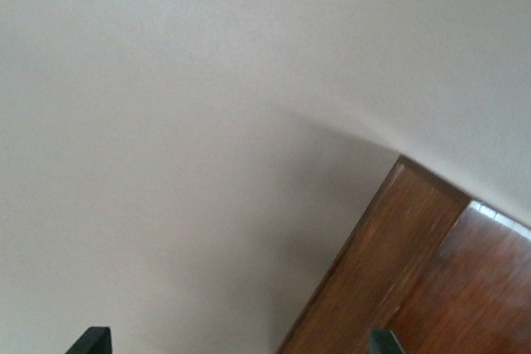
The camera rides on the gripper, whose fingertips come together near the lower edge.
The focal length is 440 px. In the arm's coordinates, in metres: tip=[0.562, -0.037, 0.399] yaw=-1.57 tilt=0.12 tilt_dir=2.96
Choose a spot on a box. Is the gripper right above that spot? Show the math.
Box: at (432, 339)
Where the gripper would land: (265, 171)
Offset right in the picture ≈ 0.149 m
Offset up in the picture ≈ -0.116 m
Picture right, in the arm's axes = (cos(yaw), sin(yaw)) = (cos(-1.57), sin(-1.57)) = (0.001, -1.000)
Picture up, in the arm's axes = (-sin(yaw), cos(yaw)) = (1.000, 0.001)
Move = offset right × picture right + offset up × picture up = 0.149 × (0.001, -1.000) + (-0.116) × (1.000, 0.001) = (-0.116, -0.149) m
New position = tip + move = (0.562, -0.037) + (-0.116, -0.149) = (0.446, -0.186) m
Length of the move = √((-0.116)² + (-0.149)²) = 0.189 m
Lined up (within 0.02 m)? 0.189 ≥ 0.02, so no
